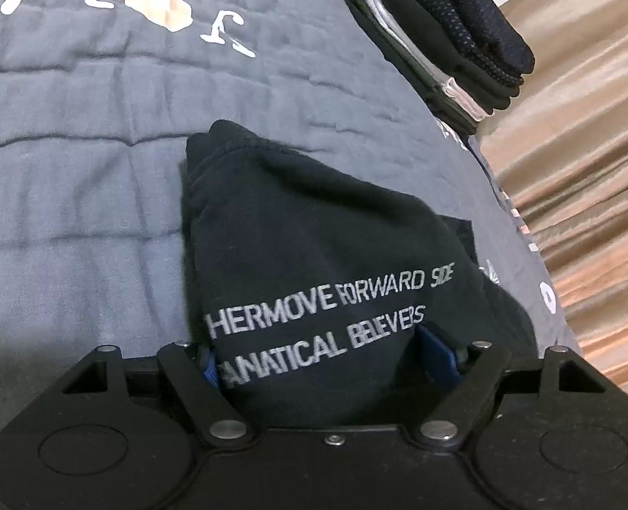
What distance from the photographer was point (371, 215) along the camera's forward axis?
13.3 cm

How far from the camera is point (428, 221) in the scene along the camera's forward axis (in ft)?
0.465

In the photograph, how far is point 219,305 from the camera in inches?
4.25

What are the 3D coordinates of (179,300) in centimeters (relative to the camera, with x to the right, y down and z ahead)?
(-5.1, 1.8, 12.9)

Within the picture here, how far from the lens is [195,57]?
193 millimetres

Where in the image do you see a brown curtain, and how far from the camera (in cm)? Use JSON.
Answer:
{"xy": [613, 162], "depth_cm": 98.9}

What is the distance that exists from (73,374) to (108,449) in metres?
0.039

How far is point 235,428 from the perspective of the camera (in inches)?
2.49

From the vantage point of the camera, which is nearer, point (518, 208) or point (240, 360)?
point (240, 360)

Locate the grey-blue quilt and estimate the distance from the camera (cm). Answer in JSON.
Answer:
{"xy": [61, 124], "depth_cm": 11.4}

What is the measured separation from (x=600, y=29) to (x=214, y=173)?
1.711 m

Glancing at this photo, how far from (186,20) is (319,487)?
0.269 meters

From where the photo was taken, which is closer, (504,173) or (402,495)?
(402,495)

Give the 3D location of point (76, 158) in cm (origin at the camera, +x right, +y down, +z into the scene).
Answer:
(-9.5, -3.7, 11.6)

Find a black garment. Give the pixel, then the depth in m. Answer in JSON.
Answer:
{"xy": [315, 239], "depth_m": 0.123}

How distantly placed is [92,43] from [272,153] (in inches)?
4.94

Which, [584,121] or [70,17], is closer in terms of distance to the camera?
[70,17]

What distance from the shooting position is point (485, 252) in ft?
1.343

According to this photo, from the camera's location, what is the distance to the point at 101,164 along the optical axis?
0.408 feet

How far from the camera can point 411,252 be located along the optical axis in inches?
5.35
